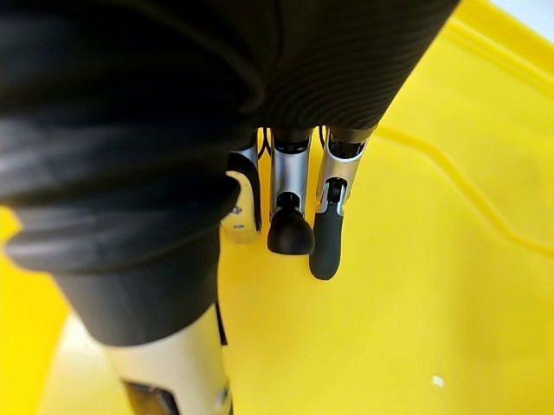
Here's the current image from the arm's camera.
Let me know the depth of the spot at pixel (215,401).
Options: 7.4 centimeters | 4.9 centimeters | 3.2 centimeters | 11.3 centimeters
7.4 centimeters

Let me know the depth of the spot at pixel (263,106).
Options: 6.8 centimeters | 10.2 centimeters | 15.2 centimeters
6.8 centimeters

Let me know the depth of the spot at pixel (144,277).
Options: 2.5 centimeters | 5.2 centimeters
5.2 centimeters

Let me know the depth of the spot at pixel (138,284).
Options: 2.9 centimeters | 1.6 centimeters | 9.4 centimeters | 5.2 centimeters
5.2 centimeters

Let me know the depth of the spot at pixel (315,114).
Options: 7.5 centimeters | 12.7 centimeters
7.5 centimeters

